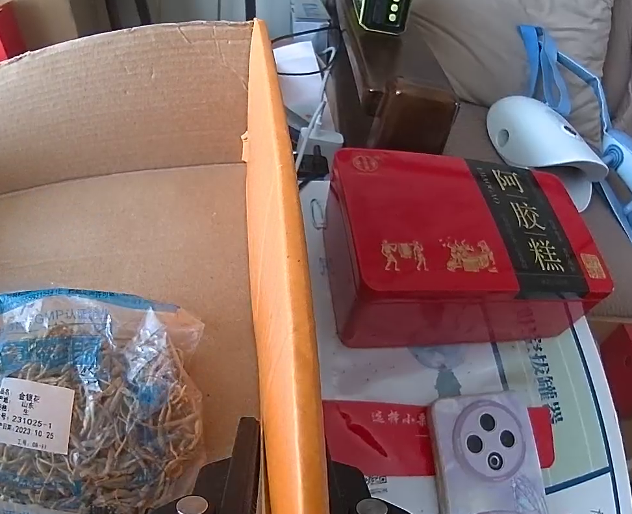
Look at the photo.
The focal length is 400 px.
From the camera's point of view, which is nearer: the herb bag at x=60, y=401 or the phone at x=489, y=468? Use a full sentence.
In the comparison between the herb bag at x=60, y=401 and the phone at x=489, y=468, the closer to the camera is the herb bag.
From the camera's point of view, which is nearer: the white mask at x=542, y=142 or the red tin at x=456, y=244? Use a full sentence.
In the comparison between the white mask at x=542, y=142 and the red tin at x=456, y=244, the closer to the camera is the red tin.
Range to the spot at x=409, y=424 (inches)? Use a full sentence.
The distance between the lens and the spot at x=409, y=424 is 9.1 inches.
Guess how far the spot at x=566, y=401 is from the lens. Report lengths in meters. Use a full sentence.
The estimated depth of the spot at x=566, y=401 from the camera is 0.252 meters.
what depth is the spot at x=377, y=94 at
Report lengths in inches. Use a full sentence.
Seen from the camera, the spot at x=377, y=94 lies at a depth of 14.7 inches.
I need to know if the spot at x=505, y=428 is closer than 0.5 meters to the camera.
Yes
